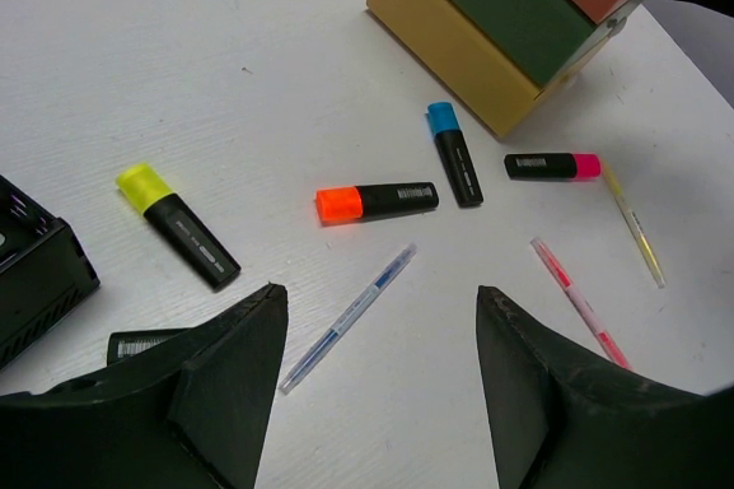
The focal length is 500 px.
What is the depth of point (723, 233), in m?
0.555
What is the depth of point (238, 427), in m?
0.106
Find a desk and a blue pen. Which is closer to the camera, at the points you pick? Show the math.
Desk: pixel (382, 83), depth ≈ 48.2 cm
Blue pen: pixel (350, 315), depth ≈ 37.0 cm
Comparison: 37.0 < 48.2
Closer to the camera: blue pen
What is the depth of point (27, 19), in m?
0.390
